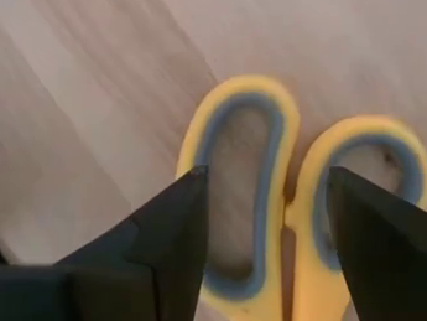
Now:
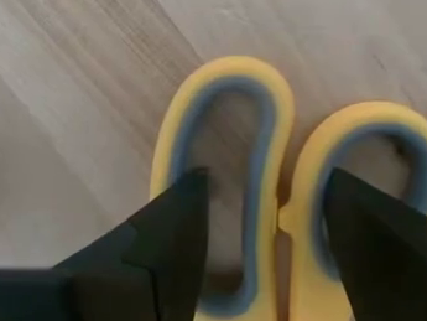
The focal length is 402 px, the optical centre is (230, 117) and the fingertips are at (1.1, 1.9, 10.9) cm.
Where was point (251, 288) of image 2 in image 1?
[260, 275]
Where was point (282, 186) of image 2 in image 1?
[288, 188]
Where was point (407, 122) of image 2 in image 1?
[395, 132]
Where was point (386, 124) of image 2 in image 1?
[377, 134]
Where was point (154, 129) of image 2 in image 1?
[176, 138]
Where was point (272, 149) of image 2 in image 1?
[280, 155]
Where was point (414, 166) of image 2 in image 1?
[401, 171]
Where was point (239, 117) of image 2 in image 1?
[251, 129]
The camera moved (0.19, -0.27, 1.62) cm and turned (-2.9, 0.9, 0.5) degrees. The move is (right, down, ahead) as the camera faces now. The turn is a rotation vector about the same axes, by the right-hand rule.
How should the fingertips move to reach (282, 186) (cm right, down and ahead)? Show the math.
In image 1: (288, 188)
Lens distortion: small
With the camera's turn undone = (288, 188) rotated by (2.9, -0.9, -0.5) degrees = (282, 167)
Disparity in y = 167 - 186 = -19 px
Pixels from centre = 167 - 117 = 50 px
Depth = (focal length × move down - pixels from centre × move ahead) / disparity = (402 × (-0.27) - 50 × 1.62) / (-19) = (-108.54 - 81) / (-19) = -189.54 / (-19) = 10.0 cm
Right of the camera = (x - centre x) × depth / focal length = (282 - 230) × 10.0 / 402 = 1.3 cm
Down from the camera = (y - centre y) × depth / focal length = (186 - 117) × 10.0 / 402 = 1.7 cm
From the fingertips = (right, down, depth) - fingertips = (1.3, 1.7, 10.0) - (1.1, 1.9, 10.9) = (0.2, -0.2, -0.9) cm
Would closing now pinch that exact spot? yes
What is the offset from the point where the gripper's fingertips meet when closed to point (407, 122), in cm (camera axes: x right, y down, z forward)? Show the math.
In image 1: (395, 132)
Lens distortion: small
With the camera's turn undone = (395, 132) rotated by (2.9, -0.9, -0.5) degrees = (388, 110)
Disparity in x = 388 - 407 = -19 px
Pixels from centre = 388 - 230 = 158 px
Depth = (focal length × move right - pixels from centre × move ahead) / disparity = (402 × 0.19 - 158 × 1.62) / (-19) = (76.38 - 255.96) / (-19) = -179.58 / (-19) = 9.5 cm
Right of the camera = (x - centre x) × depth / focal length = (407 - 230) × 9.5 / 402 = 4.2 cm
Down from the camera = (y - centre y) × depth / focal length = (122 - 117) × 9.5 / 402 = 0.1 cm
From the fingertips = (right, down, depth) - fingertips = (4.2, 0.1, 9.5) - (1.1, 1.9, 10.9) = (3.1, -1.8, -1.4) cm
Would closing now pinch that exact spot? no
